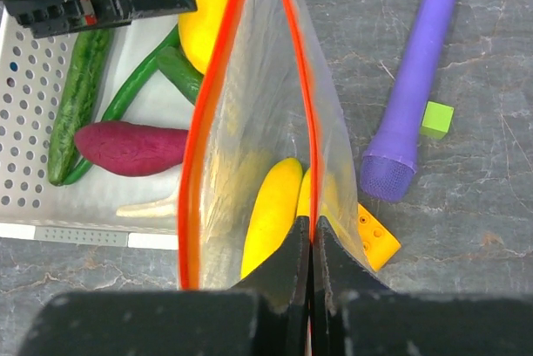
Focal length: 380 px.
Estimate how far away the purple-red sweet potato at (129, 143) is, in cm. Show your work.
True span ≈ 4.8 cm
Edges: (125, 176), (132, 124)
Span in pixels = √((132 − 125)² + (176 − 124)²) = 52 px
Depth = focal length × true span / span in pixels = 380 × 4.8 / 52 = 35.1 cm
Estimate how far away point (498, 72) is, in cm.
36.7
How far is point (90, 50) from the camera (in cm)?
36.9
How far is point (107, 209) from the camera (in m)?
0.38
